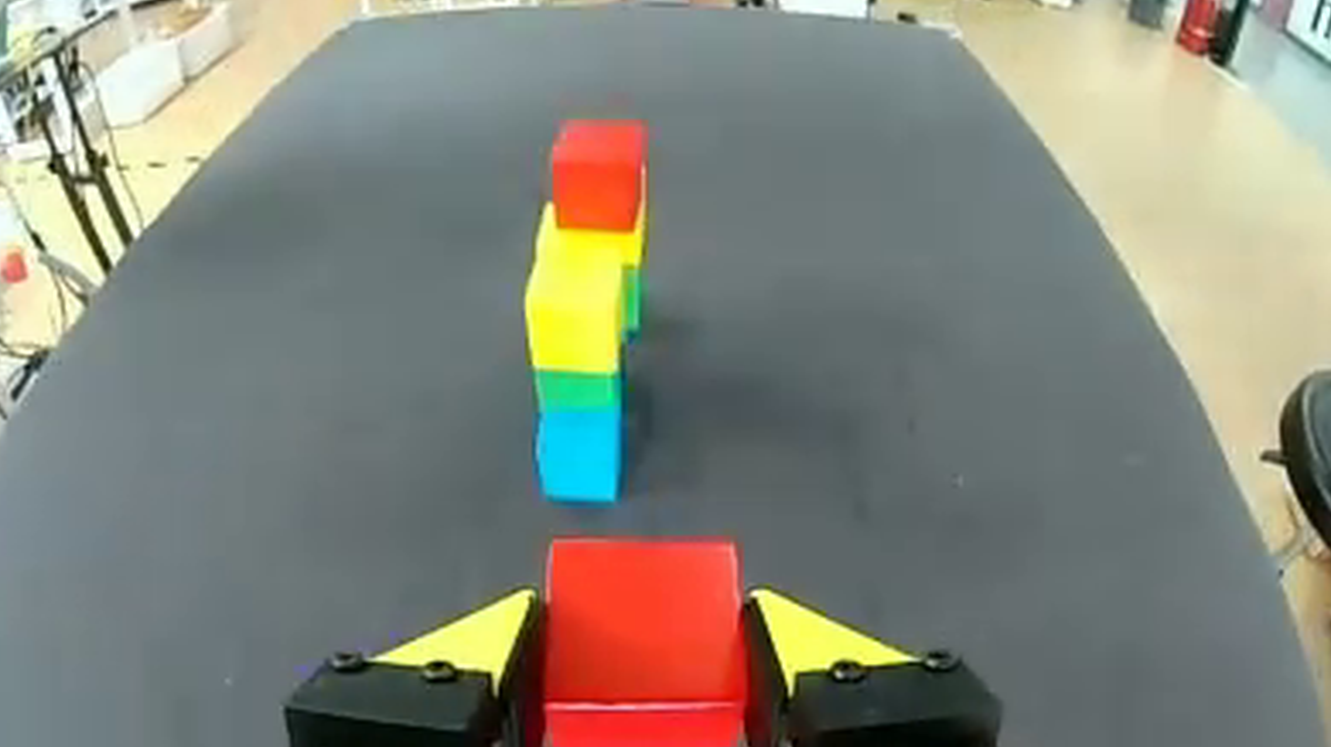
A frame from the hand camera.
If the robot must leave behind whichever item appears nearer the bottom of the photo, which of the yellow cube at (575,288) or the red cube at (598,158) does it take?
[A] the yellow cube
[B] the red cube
B
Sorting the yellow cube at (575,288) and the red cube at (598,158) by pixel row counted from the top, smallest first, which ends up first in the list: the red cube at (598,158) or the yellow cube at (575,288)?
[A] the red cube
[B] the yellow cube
A
